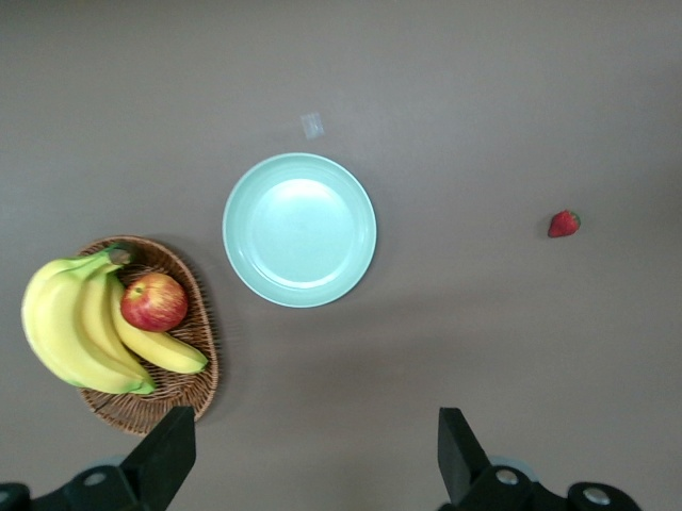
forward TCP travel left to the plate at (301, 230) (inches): 15.4
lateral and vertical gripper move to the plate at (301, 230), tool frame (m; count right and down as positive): -0.048, -0.068
